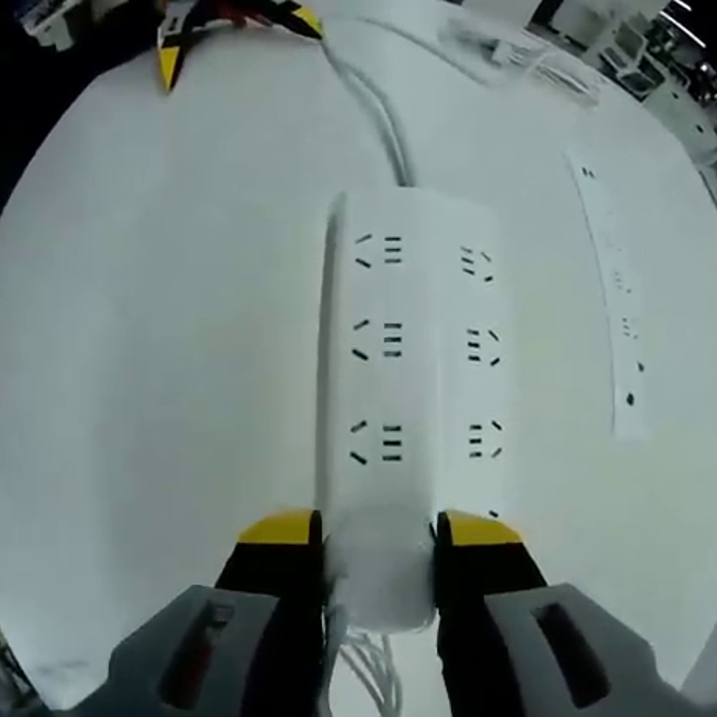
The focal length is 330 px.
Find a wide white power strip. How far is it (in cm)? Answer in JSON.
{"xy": [417, 420], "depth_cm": 14.1}
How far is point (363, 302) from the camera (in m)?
0.149
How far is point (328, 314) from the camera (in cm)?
17.2
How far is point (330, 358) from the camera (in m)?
0.153
